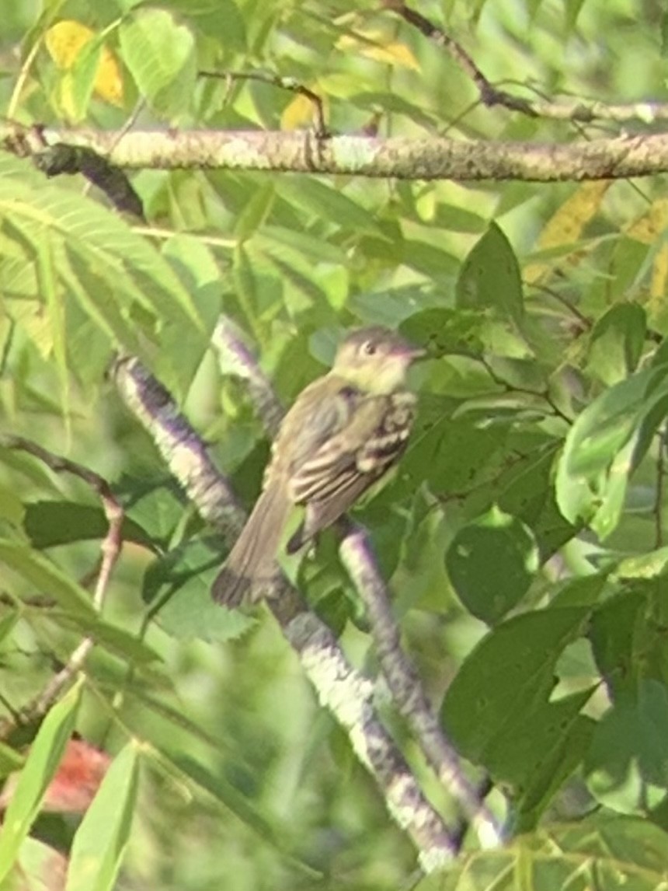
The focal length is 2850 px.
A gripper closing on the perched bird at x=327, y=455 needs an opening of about 5 centimetres.
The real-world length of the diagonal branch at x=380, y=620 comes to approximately 22 centimetres.
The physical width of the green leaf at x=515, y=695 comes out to 6 centimetres.
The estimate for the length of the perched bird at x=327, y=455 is 15 centimetres.
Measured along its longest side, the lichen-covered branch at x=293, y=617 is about 23 centimetres.
